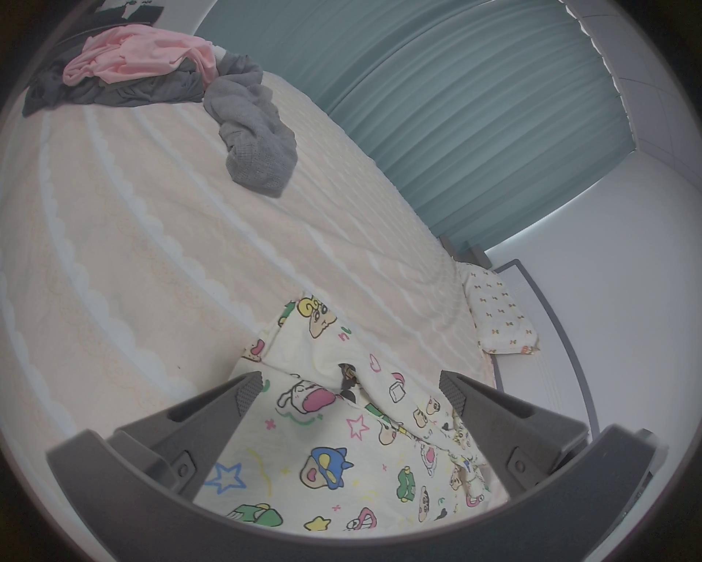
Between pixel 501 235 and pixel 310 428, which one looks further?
pixel 501 235

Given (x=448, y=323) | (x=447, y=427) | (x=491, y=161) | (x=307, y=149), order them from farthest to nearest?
1. (x=491, y=161)
2. (x=448, y=323)
3. (x=307, y=149)
4. (x=447, y=427)

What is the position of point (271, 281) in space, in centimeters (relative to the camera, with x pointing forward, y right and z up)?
(18.5, -8.0, -0.1)

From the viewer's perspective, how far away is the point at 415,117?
0.971 meters

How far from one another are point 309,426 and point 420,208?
156.0cm

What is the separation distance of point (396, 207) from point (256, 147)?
0.691 meters

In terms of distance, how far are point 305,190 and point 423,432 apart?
0.422 meters

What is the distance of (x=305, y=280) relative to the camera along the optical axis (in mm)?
219

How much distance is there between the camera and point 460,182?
1.191 meters

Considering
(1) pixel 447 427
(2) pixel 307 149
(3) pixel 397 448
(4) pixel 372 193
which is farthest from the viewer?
(4) pixel 372 193

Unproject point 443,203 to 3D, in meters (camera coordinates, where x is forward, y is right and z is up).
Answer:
(1.327, 0.731, 0.607)

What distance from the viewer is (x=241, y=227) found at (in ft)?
0.609

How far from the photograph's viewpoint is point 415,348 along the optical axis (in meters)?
0.320

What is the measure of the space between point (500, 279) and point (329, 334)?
1434mm

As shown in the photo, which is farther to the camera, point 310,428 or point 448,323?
point 448,323

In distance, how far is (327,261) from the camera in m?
0.262

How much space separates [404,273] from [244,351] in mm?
378

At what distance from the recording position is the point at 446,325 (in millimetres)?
503

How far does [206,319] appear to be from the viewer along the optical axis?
0.125m

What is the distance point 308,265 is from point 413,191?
137.8 centimetres

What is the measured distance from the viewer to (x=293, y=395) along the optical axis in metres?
0.139

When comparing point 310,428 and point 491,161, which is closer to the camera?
point 310,428

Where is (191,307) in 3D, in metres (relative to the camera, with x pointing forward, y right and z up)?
(0.119, -0.122, -0.021)
